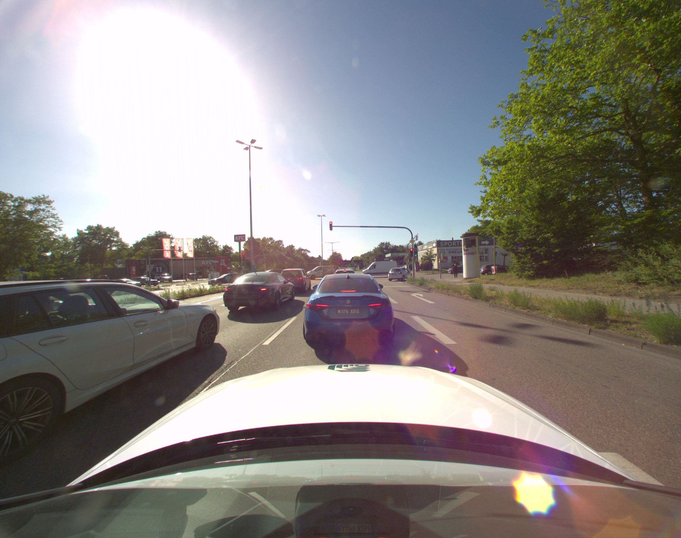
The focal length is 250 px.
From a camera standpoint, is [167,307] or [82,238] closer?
[167,307]

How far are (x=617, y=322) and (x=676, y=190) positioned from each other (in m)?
9.05

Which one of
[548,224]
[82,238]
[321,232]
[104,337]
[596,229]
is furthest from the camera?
[82,238]

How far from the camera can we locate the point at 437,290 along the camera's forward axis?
15.5 meters

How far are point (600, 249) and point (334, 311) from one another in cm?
1542

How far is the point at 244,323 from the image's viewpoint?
292 inches

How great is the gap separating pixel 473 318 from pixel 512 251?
34.7 ft

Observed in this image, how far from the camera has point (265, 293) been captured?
8.85 m

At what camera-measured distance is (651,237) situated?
32.0ft

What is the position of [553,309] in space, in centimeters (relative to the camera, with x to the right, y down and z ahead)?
(568, 114, 695)

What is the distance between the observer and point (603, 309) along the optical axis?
609 cm

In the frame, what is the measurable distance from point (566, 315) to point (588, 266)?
31.1 feet

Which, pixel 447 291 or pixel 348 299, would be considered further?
pixel 447 291

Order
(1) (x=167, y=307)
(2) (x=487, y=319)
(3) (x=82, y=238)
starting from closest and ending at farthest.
(1) (x=167, y=307)
(2) (x=487, y=319)
(3) (x=82, y=238)

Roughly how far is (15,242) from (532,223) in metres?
36.2

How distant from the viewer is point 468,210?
83.3 ft

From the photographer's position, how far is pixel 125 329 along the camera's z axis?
315 cm

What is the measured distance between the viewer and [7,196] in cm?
1954

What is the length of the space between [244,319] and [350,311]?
4.64 meters

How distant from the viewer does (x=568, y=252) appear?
14.6m

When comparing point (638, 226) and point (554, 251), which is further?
point (554, 251)

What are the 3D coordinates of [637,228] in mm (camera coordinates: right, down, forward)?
(11034, -1463, 9617)

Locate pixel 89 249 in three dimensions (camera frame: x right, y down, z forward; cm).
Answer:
(-7246, -510, 7215)
